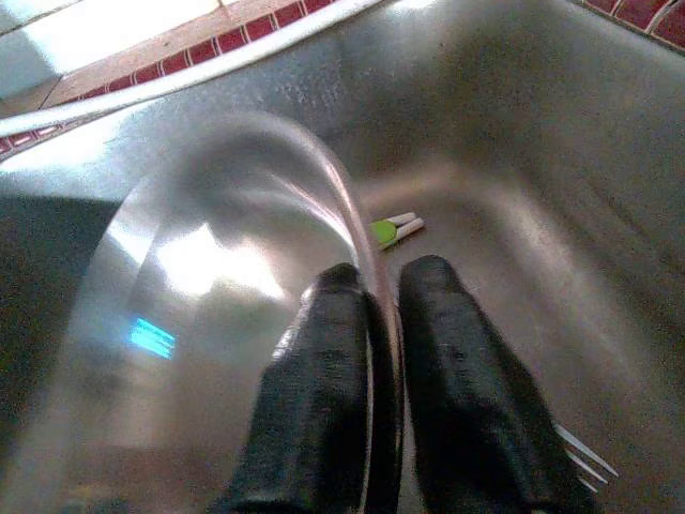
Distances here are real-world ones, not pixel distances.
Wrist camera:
A straight line from pixel (228, 232) to pixel (365, 274) would be 93 mm long.
The distance from the camera to pixel (675, 316) comes out to 171 mm.
From the viewpoint of this photo, pixel (267, 165) is 137 mm away.
